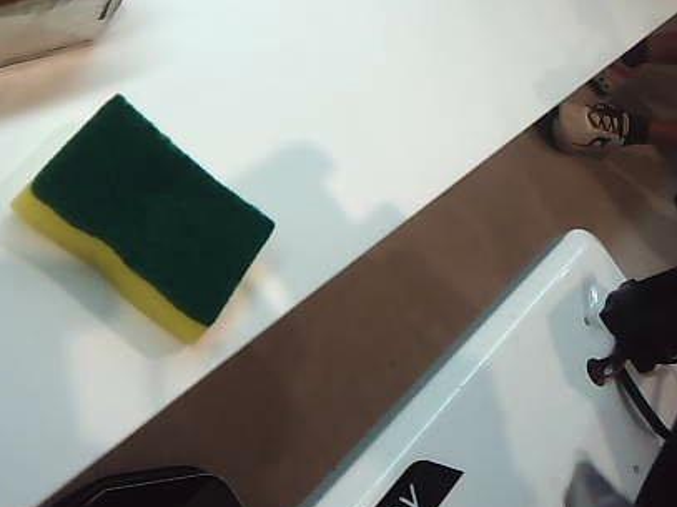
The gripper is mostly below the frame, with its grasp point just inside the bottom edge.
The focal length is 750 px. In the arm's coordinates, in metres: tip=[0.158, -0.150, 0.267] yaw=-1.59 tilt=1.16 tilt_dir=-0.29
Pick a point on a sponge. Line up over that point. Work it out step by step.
Sponge: at (148, 210)
Where the gripper would land: below the picture
Gap right in the picture ≈ 0.031 m
Gap up in the picture ≈ 0.161 m
Picture right, in the arm's axes = (cos(yaw), sin(yaw)) = (cos(-1.59), sin(-1.59)) = (-0.019, -1.000)
Picture up, in the arm's axes = (-sin(yaw), cos(yaw)) = (1.000, -0.019)
Move = gap right × picture right + gap up × picture up = 0.031 × (-0.019, -1.000) + 0.161 × (1.000, -0.019) = (0.160, -0.034) m
Target = tip + move = (0.158, -0.150) + (0.160, -0.034) = (0.318, -0.184) m
Distance to move = √(0.160² + (-0.034)²) = 0.164 m
Lined up before the move (within 0.02 m)? 0.164 ≥ 0.02, so no
